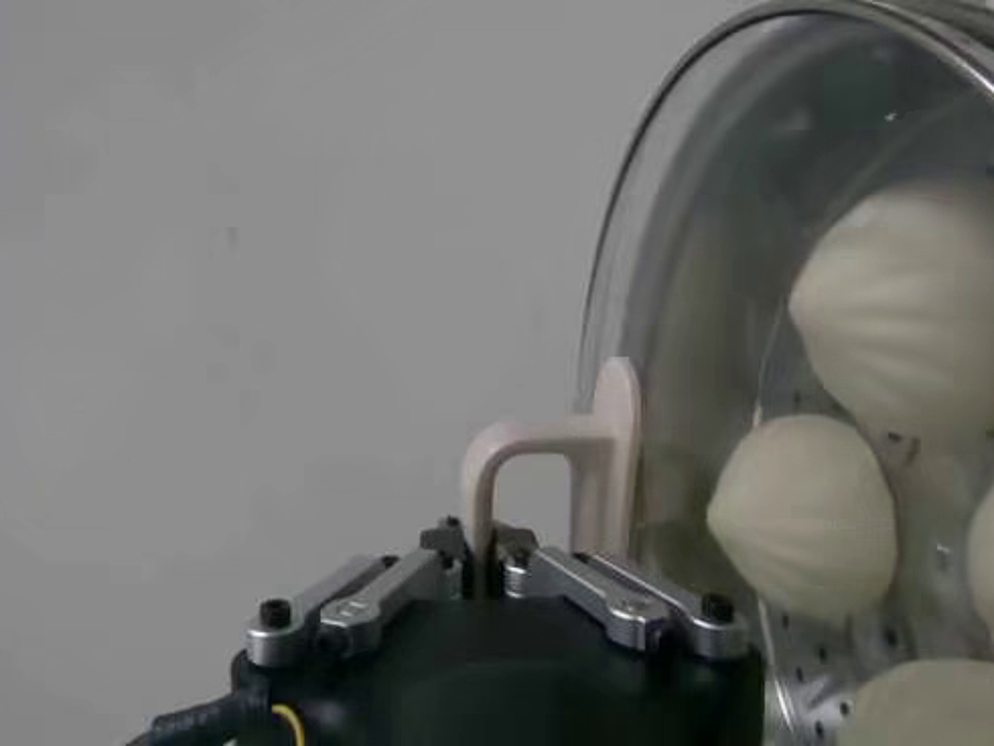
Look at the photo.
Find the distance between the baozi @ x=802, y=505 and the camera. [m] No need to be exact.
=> about 0.24 metres
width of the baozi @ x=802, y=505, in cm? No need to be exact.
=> about 6 centimetres
